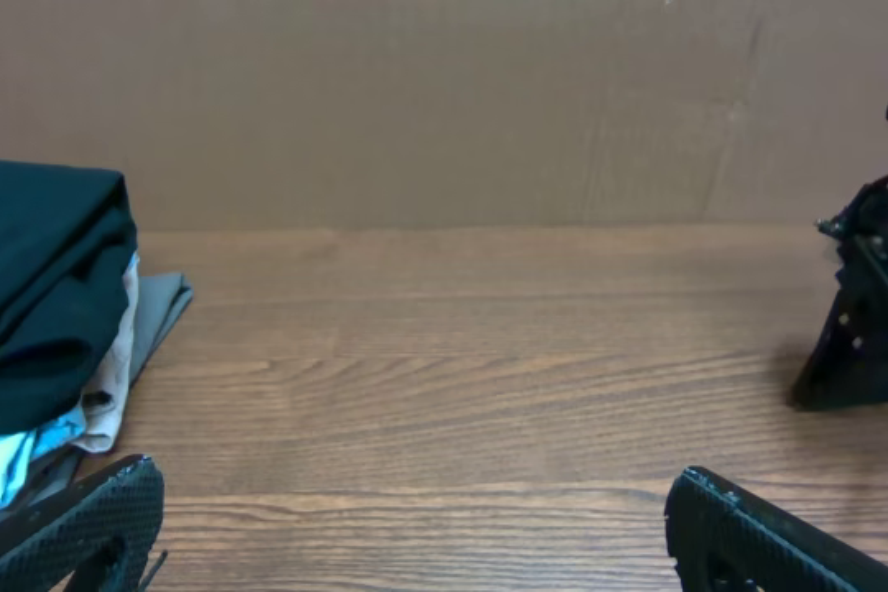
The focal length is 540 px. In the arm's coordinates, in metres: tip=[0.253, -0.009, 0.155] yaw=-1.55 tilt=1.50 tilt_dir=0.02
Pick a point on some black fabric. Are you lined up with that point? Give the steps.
Black fabric: pixel (13, 231)
Spot straight below the gripper: below the image
Offset right in the image ≈ -0.239 m
Offset up in the image ≈ 0.225 m
Image right, in the arm's axes = (cos(yaw), sin(yaw)) = (cos(-1.55), sin(-1.55)) = (0.021, -1.000)
Image up, in the arm's axes = (-sin(yaw), cos(yaw)) = (1.000, 0.021)
Move = offset right × image right + offset up × image up = -0.239 × (0.021, -1.000) + 0.225 × (1.000, 0.021) = (0.220, 0.244) m
Goal = tip + move = (0.253, -0.009) + (0.220, 0.244) = (0.473, 0.235) m
Distance to move = √(0.220² + 0.244²) = 0.329 m
Lined up (within 0.02 m)? 0.329 ≥ 0.02, so no
